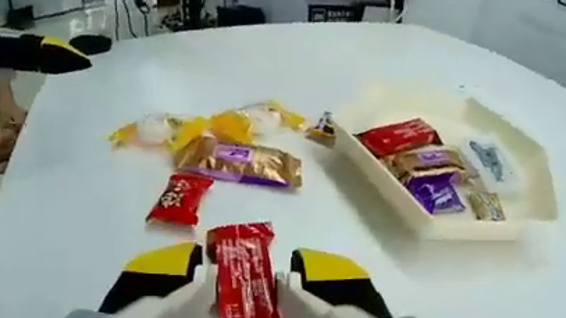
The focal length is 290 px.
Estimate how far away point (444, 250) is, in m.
0.14
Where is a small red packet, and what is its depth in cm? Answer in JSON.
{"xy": [177, 204], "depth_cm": 16.5}
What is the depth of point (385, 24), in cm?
90.6
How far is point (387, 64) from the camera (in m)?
0.47
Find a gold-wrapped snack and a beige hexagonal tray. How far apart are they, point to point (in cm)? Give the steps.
Gold-wrapped snack: at (235, 163), depth ≈ 20.1 cm
Beige hexagonal tray: at (458, 115), depth ≈ 26.3 cm
Offset in the image plane ≈ 24.7 cm
Depth offset = 26.3 − 20.1 = 6.2 cm
Straight-line distance = √(offset in the image plane² + depth offset²) = √(24.7² + 6.2²) = 25.5 cm
